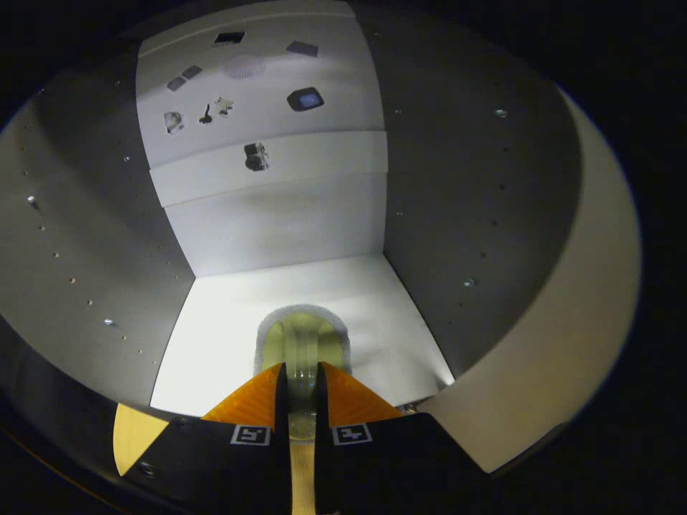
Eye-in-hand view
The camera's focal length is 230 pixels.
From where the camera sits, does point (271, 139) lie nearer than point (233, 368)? No.
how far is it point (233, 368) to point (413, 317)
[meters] 0.225m.
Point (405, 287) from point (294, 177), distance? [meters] 0.236m.
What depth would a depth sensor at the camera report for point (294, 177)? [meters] 0.303m.
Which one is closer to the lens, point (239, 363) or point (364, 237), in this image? Point (239, 363).
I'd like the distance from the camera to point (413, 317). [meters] 0.281m.
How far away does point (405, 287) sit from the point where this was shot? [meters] 0.331m.
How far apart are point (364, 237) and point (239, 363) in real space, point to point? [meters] 0.281m.
